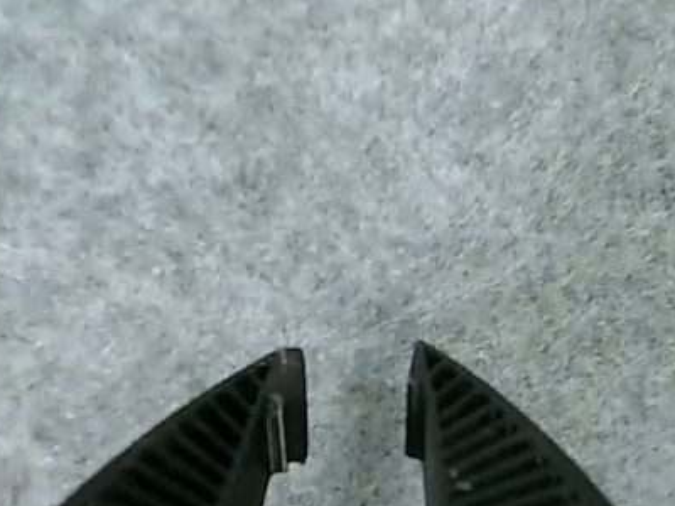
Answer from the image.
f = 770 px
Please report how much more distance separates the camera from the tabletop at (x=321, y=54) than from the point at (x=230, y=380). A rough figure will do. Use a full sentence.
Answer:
From the camera, the tabletop at (x=321, y=54) is more distant than the point at (x=230, y=380) by 2 centimetres.
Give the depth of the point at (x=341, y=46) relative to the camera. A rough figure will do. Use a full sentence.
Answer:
The distance between the lens and the point at (x=341, y=46) is 14 centimetres.
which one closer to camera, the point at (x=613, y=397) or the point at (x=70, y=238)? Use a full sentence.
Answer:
In this photo, of the point at (x=613, y=397) and the point at (x=70, y=238), the one closer to the camera is the point at (x=70, y=238).
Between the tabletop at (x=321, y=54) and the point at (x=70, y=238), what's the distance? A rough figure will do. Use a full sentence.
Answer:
The vector from the tabletop at (x=321, y=54) to the point at (x=70, y=238) has a length of 6 centimetres.
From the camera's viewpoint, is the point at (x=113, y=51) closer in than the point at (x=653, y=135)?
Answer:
Yes
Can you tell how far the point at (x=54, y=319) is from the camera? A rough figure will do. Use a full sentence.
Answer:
The point at (x=54, y=319) lies at roughly 15 centimetres from the camera.
